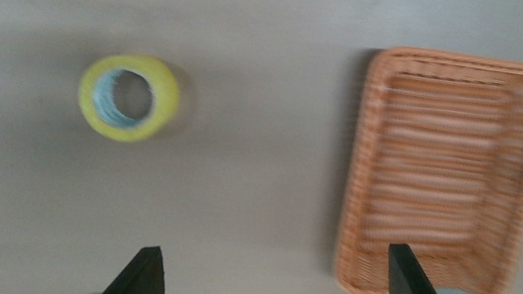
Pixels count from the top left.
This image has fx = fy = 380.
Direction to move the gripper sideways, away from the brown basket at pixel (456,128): left.
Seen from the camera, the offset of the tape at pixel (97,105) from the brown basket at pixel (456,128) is 47 centimeters left, 3 centimeters up and 5 centimeters back.
